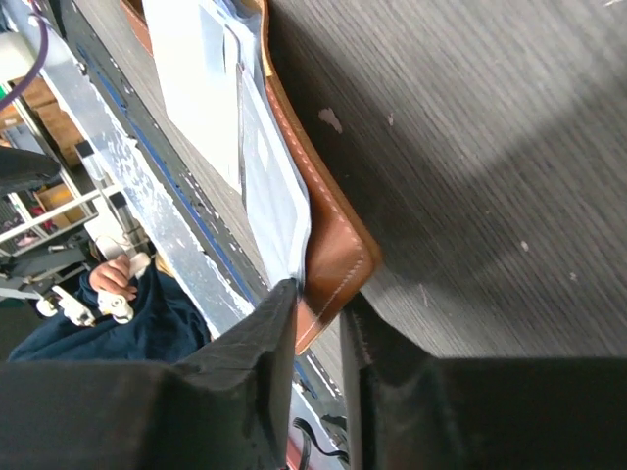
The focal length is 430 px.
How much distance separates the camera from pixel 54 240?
3.461 m

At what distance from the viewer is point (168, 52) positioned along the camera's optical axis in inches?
6.32

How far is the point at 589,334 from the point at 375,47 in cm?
8.2

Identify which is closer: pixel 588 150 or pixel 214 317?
pixel 588 150

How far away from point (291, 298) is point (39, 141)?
4.100 meters

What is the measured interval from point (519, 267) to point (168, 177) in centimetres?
32.5

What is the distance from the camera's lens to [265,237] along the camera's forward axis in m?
0.163

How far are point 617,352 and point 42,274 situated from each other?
3.719 ft

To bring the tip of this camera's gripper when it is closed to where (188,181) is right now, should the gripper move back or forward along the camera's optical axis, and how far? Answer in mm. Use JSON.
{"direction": "forward", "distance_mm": 181}

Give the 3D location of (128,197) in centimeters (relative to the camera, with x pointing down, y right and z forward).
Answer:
(-6.5, -31.6, 73.4)

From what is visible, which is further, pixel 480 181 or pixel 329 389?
pixel 329 389

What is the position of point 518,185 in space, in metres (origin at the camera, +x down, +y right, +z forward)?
(-0.010, 0.043, 0.087)

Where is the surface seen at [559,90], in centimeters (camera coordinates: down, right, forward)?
(-2.4, 4.2, 7.0)

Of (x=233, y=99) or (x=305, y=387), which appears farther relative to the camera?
(x=305, y=387)

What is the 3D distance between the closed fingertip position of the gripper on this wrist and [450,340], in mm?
48

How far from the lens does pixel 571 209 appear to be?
0.080 m

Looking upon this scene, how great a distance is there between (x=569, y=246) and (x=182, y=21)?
0.132 m

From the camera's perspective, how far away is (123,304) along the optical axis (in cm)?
100.8

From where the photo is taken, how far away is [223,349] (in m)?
0.087

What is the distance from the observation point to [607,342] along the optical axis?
89 millimetres

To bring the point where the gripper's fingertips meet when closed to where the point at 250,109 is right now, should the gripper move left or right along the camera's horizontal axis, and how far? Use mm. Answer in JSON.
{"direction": "left", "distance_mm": 21}

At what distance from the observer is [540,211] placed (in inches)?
3.37

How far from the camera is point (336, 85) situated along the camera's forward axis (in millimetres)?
119

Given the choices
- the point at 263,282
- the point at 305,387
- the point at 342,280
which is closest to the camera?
the point at 342,280

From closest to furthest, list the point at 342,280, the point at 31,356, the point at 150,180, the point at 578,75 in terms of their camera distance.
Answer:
the point at 578,75 < the point at 342,280 < the point at 150,180 < the point at 31,356

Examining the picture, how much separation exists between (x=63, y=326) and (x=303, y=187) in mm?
1126

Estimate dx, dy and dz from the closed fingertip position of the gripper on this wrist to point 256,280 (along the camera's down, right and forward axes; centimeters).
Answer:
(1.5, -4.5, 17.5)
